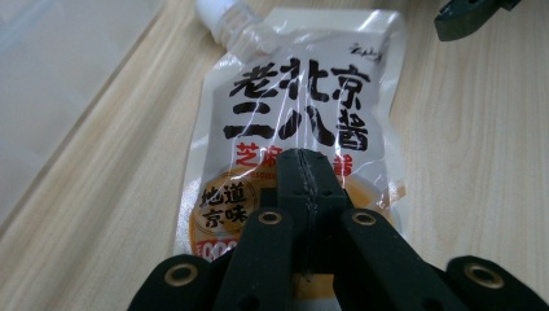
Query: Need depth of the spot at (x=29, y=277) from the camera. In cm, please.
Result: 9.3
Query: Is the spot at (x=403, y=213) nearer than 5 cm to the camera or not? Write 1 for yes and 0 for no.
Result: 0
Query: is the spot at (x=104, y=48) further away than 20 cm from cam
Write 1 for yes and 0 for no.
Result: 0
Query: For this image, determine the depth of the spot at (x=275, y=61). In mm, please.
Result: 116
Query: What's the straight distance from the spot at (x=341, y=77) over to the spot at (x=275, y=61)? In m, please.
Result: 0.028
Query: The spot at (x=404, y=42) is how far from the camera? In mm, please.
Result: 159
